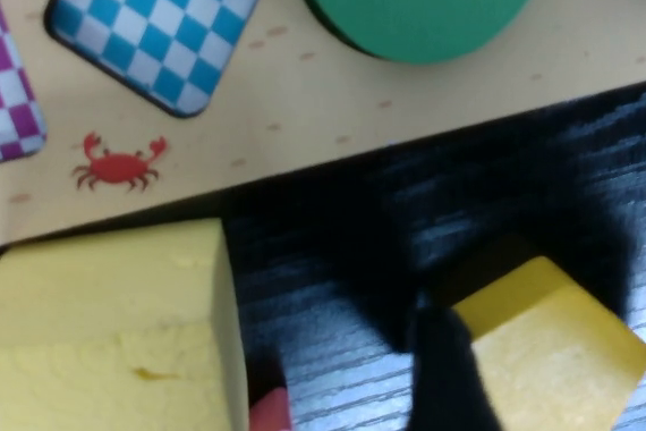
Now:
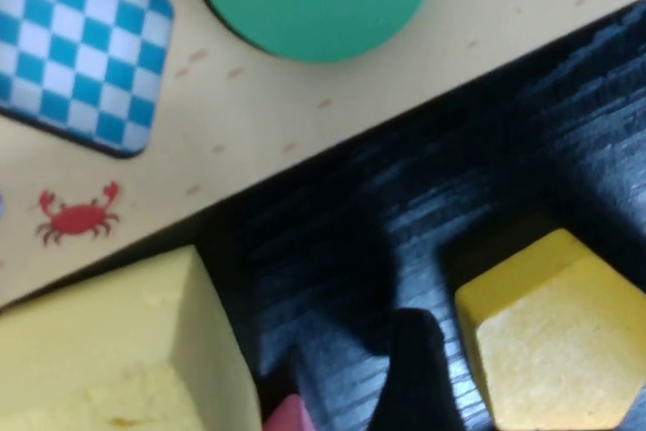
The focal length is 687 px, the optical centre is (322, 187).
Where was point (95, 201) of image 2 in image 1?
[140, 153]
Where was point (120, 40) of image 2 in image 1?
[200, 1]
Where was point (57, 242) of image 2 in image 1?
[91, 186]
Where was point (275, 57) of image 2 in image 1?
[350, 48]
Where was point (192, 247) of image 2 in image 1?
[219, 220]
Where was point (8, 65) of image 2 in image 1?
[83, 0]
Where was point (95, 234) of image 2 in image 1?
[131, 186]
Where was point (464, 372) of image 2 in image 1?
hidden
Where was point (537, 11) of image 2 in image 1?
[602, 59]
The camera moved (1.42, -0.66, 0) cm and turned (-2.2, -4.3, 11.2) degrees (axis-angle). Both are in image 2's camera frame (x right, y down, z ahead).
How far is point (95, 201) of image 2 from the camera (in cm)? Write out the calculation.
Same point in image 1: (140, 153)
Lens distortion: small
With the camera's turn undone = (140, 153) rotated by (2.2, 4.3, -11.2) degrees = (188, 158)
Parallax in x = 188 - 95 = 93 px
Pixels from centre = 188 - 322 = -134 px
Depth = (focal length · move right - pixels from centre · move ahead) / parallax = (687 · 1.42 - (-134) · 0) / 93 = (975.54 - 0) / 93 = 975.54 / 93 = 10.5 cm
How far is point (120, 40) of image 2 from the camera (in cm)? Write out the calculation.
Same point in image 1: (200, 1)
Lens distortion: small
With the camera's turn undone = (200, 1) rotated by (2.2, 4.3, -11.2) degrees = (215, -3)
Parallax in x = 215 - 120 = 95 px
Pixels from centre = 215 - 322 = -107 px
Depth = (focal length · move right - pixels from centre · move ahead) / parallax = (687 · 1.42 - (-107) · 0) / 95 = (975.54 - 0) / 95 = 975.54 / 95 = 10.3 cm
